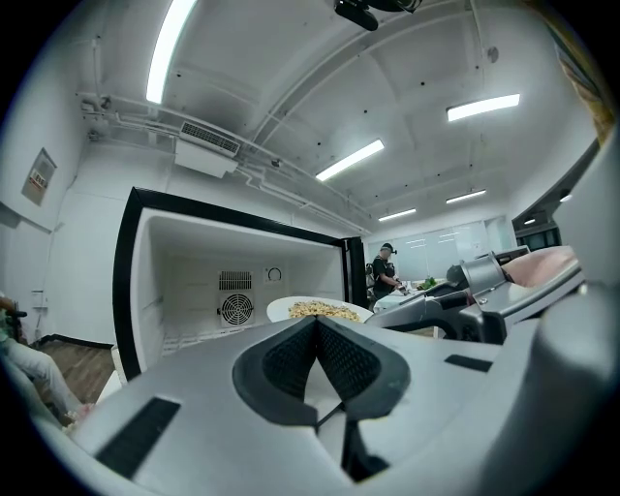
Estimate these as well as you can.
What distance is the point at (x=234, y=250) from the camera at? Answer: 285 mm
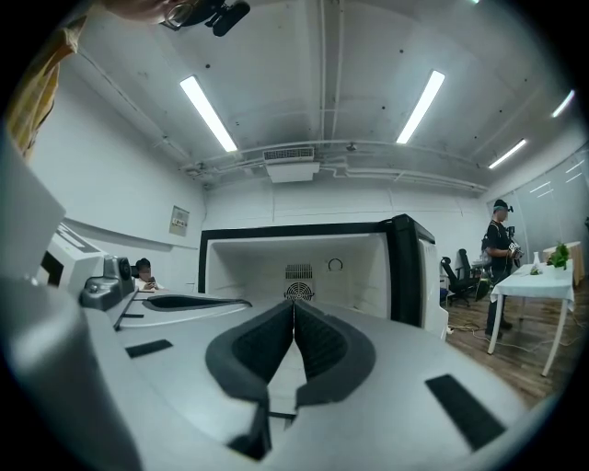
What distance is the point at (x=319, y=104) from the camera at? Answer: 1576 mm
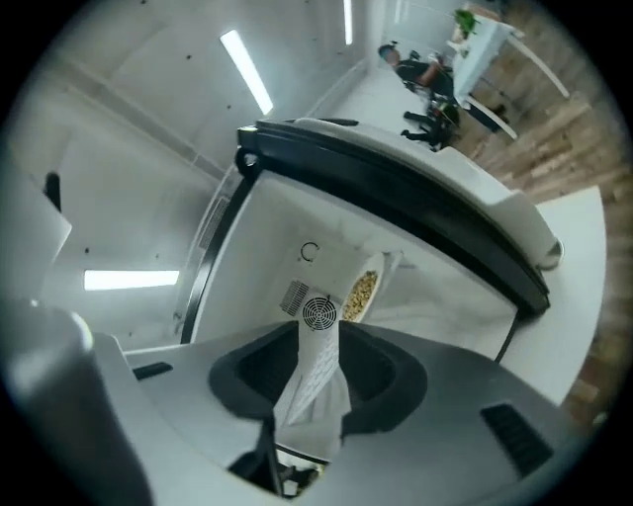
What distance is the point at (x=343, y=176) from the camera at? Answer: 120 mm
